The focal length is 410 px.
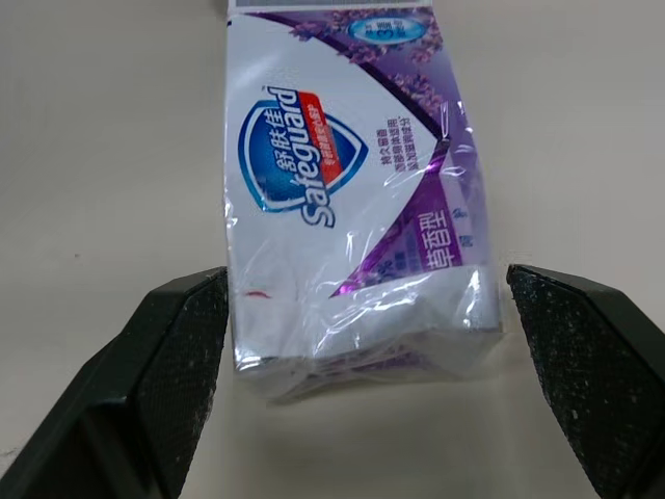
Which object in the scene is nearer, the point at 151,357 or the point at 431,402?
the point at 151,357

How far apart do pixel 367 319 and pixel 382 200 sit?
2.9cm

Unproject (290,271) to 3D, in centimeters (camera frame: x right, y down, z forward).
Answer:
(-0.9, 0.5, 8.8)

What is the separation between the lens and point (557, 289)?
82mm

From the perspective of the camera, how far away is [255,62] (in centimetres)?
11.1

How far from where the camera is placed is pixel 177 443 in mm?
68

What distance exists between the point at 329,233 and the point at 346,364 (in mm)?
29

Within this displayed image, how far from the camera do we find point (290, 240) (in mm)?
91

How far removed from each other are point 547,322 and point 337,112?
70mm

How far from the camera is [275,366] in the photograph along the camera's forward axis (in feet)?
0.26

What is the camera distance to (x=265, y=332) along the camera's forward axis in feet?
0.27

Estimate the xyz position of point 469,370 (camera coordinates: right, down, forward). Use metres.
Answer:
(0.033, 0.029, 0.099)

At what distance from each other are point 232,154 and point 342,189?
0.03m

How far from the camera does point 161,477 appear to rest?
0.07 metres

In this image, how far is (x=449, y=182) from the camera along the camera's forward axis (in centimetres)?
9.6

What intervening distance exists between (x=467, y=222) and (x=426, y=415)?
47 mm

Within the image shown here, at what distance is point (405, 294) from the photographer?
85 mm

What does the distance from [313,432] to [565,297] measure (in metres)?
0.06

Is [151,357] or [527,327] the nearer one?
[151,357]

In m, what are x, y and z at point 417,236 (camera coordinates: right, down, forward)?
(0.018, -0.003, 0.090)

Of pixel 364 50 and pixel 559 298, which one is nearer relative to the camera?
pixel 559 298
